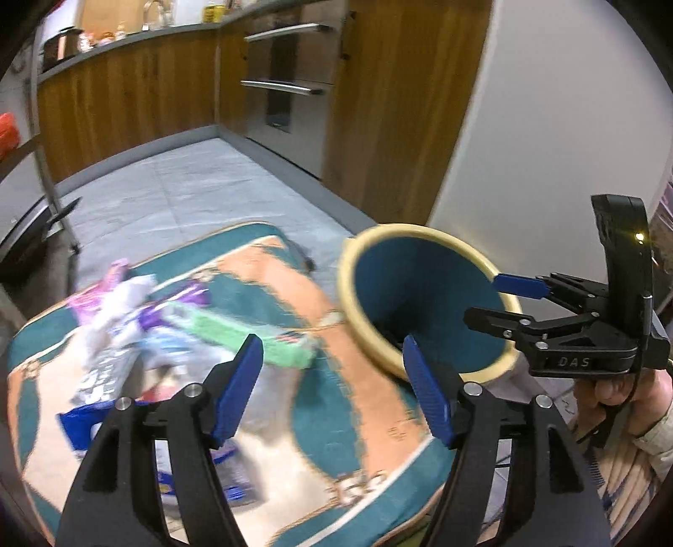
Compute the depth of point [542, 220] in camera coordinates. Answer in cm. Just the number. 27.1
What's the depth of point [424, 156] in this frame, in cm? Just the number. 48.5
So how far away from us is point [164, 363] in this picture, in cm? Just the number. 19.2
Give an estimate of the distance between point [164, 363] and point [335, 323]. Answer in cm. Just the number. 18.2
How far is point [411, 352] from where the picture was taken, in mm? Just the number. 104
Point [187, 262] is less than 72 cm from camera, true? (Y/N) Y.
